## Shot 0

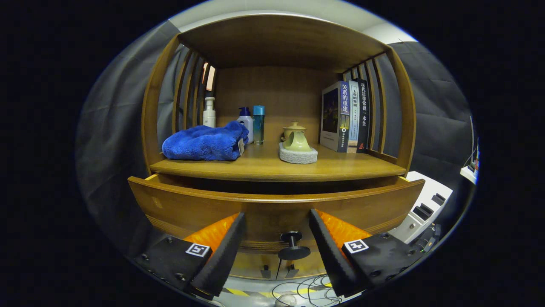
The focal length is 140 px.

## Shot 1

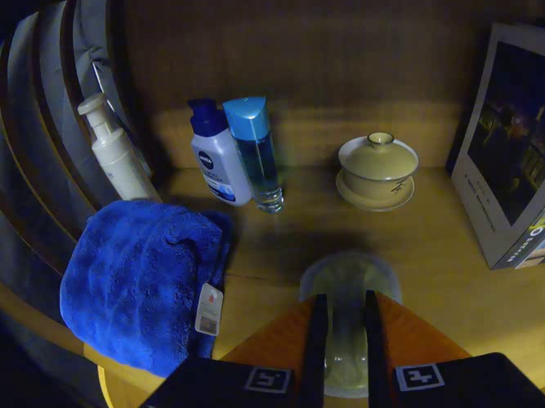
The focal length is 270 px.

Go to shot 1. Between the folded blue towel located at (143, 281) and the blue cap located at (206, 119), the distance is 17.7 cm.
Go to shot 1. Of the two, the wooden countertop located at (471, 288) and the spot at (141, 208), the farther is the spot at (141, 208).
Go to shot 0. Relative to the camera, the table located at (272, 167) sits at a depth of 23.9 cm.
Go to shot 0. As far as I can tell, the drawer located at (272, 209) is 14.3 cm from the camera.
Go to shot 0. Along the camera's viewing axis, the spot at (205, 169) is 21.4 cm out.
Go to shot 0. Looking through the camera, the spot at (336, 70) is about 44.6 cm away.
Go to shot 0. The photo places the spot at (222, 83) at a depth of 47.9 cm.
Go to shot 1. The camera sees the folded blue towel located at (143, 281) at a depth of 19.1 cm.
